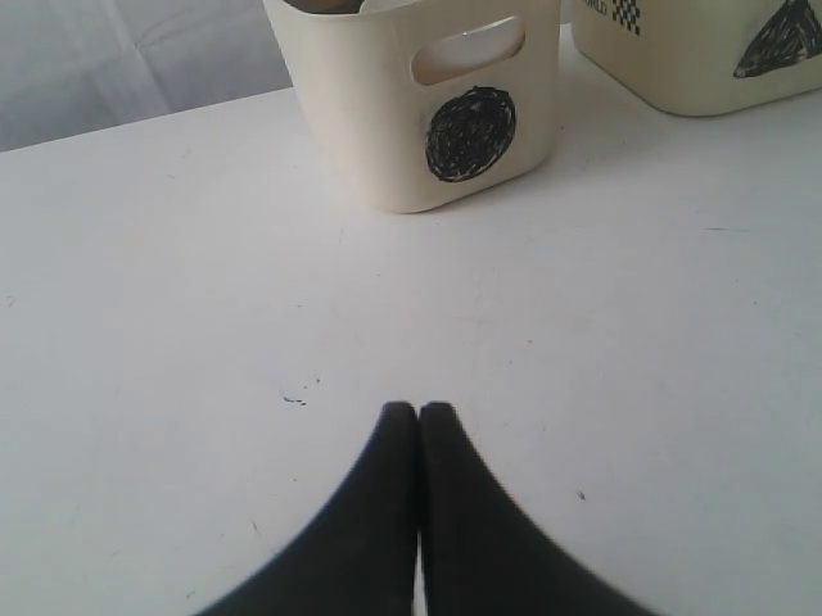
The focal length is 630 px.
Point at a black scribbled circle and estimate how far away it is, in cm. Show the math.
Position in the image: (472, 128)
Edge pixels: (427, 158), (514, 110)
Span in pixels = √((514 - 427)² + (158 - 110)²) = 99 px
Real span ≈ 6.9 cm
Distance from the camera = focal length · real span / span in pixels = 630 · 6.9 / 99 = 43.9 cm
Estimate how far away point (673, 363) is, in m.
0.32
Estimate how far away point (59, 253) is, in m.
0.51
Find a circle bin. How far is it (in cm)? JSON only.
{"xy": [420, 140], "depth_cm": 42.0}
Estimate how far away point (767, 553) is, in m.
0.24
